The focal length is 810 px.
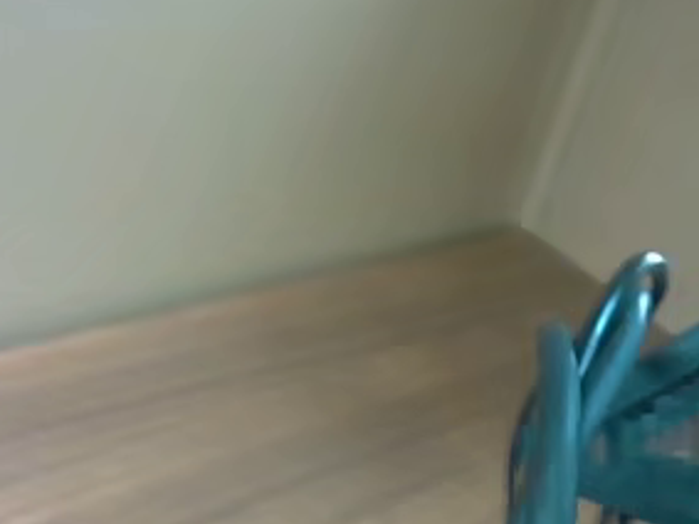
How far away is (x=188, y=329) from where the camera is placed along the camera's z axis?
0.753 meters

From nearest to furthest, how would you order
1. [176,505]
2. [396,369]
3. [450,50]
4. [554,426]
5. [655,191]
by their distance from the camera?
1. [554,426]
2. [176,505]
3. [396,369]
4. [450,50]
5. [655,191]

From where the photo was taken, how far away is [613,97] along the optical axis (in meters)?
0.910

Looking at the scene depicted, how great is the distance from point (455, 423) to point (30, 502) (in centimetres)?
32.9

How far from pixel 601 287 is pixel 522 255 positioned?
0.106 m

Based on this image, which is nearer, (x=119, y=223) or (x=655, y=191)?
(x=119, y=223)

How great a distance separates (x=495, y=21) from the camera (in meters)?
0.835

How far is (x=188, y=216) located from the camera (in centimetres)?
74.9

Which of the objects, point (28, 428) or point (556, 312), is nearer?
point (28, 428)

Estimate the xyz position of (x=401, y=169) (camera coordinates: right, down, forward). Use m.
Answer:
(0.059, -0.098, 0.872)

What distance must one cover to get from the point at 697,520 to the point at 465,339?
0.642 metres

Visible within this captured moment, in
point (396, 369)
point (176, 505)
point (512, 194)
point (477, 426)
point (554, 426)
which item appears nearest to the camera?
point (554, 426)

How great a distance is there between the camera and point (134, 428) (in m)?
0.644

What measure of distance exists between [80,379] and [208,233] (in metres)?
0.171

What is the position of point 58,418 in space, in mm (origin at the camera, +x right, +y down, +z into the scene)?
(-209, 117, 640)

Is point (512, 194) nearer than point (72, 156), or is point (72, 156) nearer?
point (72, 156)

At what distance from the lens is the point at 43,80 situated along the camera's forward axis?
2.027ft

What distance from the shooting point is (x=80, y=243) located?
0.703 meters

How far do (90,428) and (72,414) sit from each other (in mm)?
20

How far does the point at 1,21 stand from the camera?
1.909 feet

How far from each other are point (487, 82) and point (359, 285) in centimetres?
26.1

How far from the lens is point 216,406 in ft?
2.225

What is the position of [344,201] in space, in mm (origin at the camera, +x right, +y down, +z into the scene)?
(-1, -61, 851)
